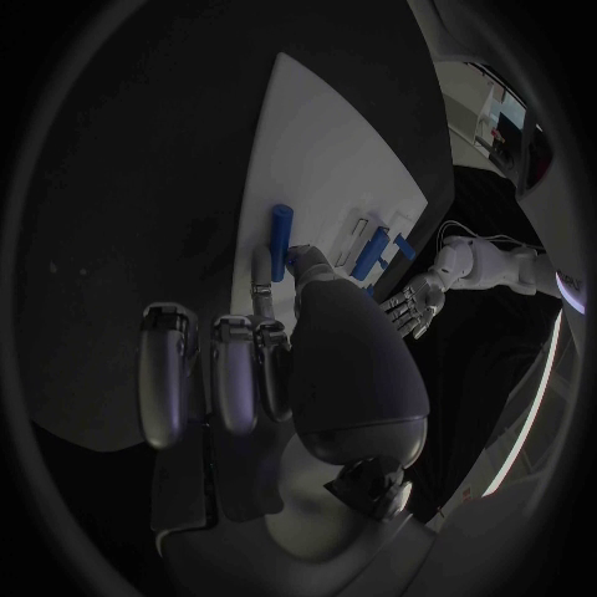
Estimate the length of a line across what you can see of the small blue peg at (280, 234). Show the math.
Real size ≈ 5.3 cm
Opposite edges: (278, 282), (282, 205)
Size in pixels = √((282 - 278)² + (282 - 205)²) = 77 px
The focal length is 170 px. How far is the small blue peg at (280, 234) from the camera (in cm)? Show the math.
Depth = focal length · real size / size in pixels = 170 · 5.3 / 77 = 11.7 cm
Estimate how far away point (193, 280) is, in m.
0.112
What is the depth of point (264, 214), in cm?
10.7
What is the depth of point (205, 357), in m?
0.179
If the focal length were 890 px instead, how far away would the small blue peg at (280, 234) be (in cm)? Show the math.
Depth = focal length · real size / size in pixels = 890 · 5.3 / 77 = 61.3 cm
